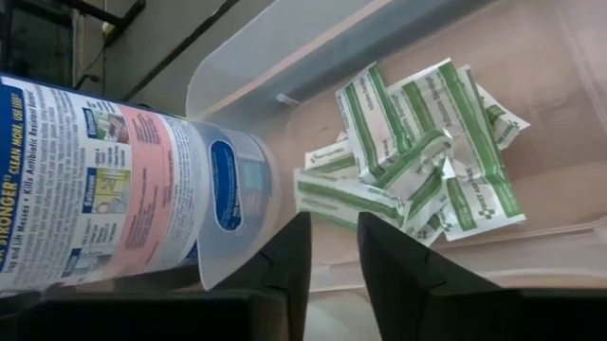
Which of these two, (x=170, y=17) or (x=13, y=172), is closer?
(x=13, y=172)

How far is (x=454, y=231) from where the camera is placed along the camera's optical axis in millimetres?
147

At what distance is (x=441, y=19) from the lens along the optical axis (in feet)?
0.542

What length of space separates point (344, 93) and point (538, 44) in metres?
0.103

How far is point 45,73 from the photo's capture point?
121.65 inches

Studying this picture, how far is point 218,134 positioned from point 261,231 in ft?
0.230

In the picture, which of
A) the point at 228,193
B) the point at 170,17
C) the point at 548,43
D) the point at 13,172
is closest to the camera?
the point at 13,172

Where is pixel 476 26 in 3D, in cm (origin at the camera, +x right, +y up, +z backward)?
(8.7, 7.5, -15.8)

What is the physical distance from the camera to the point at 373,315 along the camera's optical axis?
0.178m

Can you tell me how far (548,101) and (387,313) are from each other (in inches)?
5.09

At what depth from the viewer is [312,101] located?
0.224m

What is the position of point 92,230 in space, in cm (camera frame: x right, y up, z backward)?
(-10.0, -2.8, -14.0)

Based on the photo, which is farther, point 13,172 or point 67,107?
point 67,107

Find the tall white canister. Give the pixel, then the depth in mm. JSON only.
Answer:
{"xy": [124, 180], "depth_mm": 147}

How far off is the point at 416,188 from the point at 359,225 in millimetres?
67

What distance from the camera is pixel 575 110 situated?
5.30 inches

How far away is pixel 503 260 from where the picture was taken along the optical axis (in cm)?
14.9

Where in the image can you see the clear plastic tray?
(531, 142)

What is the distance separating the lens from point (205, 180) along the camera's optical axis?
18.1cm
